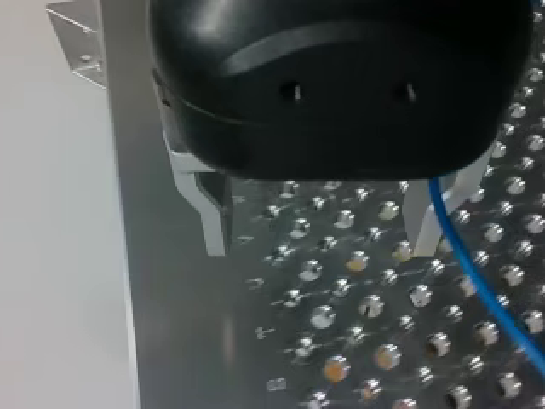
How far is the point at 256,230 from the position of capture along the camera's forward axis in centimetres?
22.0

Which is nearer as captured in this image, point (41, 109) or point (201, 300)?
point (201, 300)

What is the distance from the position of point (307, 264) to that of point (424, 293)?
0.049 meters

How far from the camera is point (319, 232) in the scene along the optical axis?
0.720 feet

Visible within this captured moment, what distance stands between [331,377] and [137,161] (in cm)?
12.7

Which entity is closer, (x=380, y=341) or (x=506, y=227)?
(x=380, y=341)

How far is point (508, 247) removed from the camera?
218mm

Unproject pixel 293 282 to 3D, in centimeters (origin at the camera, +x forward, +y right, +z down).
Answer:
(20.8, 0.9, 3.1)

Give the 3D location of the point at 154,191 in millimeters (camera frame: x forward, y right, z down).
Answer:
(229, -52, -6)

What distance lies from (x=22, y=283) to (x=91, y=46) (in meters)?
0.156

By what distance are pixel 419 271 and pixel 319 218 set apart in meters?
0.047

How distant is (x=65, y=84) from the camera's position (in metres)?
0.301

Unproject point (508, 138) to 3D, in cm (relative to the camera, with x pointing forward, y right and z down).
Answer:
(24.7, 11.3, -3.1)

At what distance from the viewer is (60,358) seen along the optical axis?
0.211 meters

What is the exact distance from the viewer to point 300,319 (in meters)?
0.200

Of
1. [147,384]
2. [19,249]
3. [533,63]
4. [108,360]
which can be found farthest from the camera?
[533,63]

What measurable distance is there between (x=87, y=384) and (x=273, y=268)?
8.6 centimetres

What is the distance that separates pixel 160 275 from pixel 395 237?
3.91 inches

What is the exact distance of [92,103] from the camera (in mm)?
295

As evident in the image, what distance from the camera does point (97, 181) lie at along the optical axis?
26.1cm

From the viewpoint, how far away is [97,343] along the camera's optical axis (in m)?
0.214

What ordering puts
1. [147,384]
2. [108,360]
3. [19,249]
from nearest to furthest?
[147,384] < [108,360] < [19,249]
